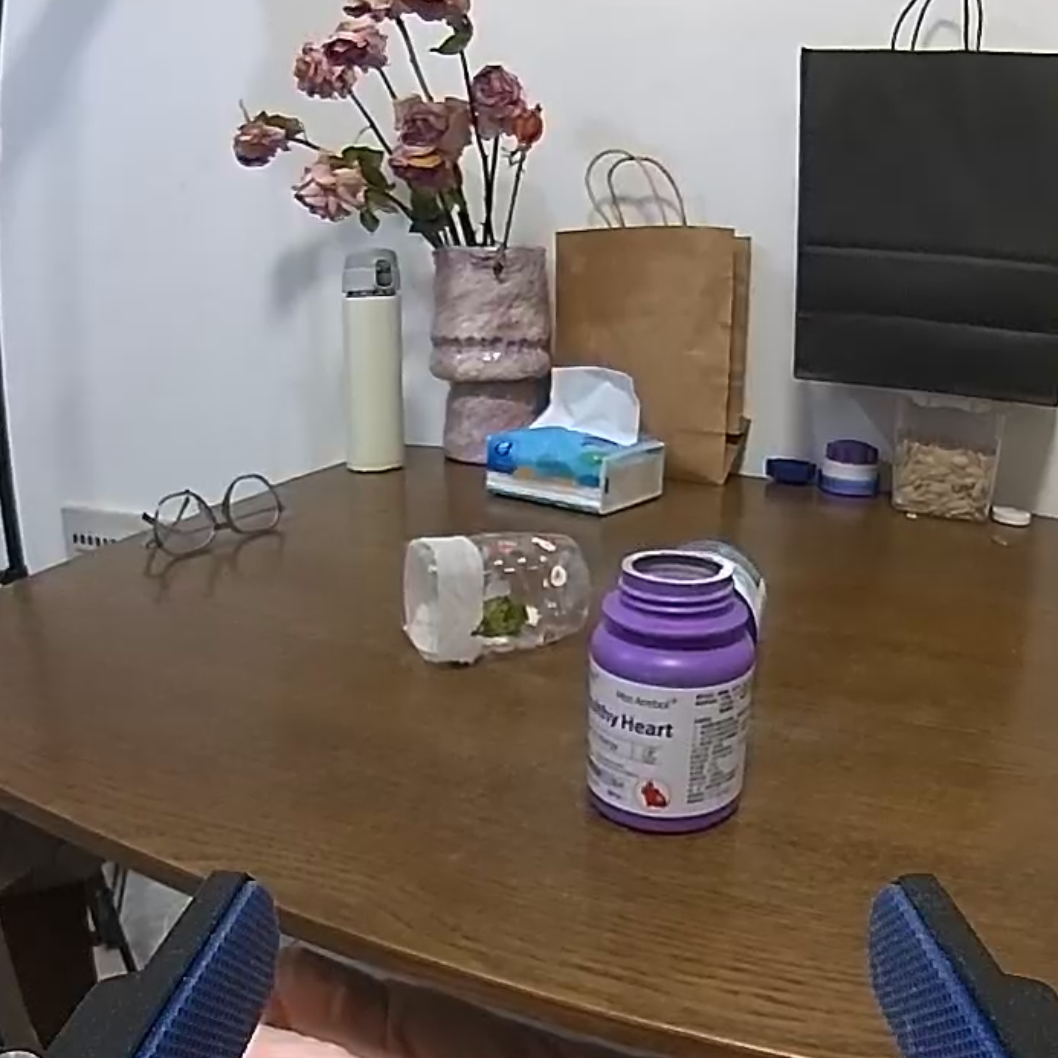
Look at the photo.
Prompt: What's your best estimate of how long the purple bottle is?
[A] 4.4 inches
[B] 13.3 inches
[C] 7.7 inches
Response: [A] 4.4 inches

Prompt: Do you know how wide the purple bottle is?
[A] 2.5 inches
[B] 5.4 inches
[C] 3.7 inches
[D] 1.7 inches
Response: [A] 2.5 inches

